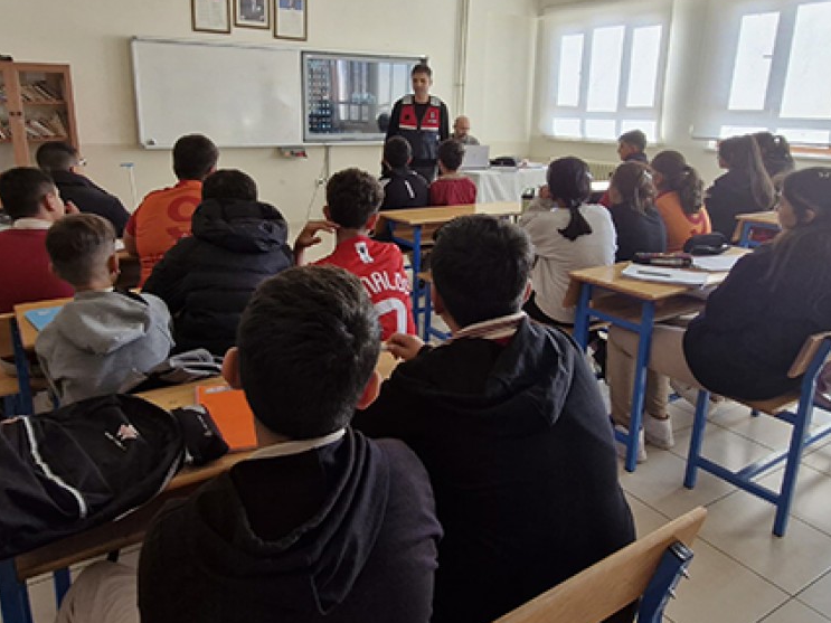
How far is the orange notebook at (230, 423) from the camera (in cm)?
130.6
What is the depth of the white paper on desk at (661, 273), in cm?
239.3
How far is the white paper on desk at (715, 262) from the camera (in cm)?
262.5
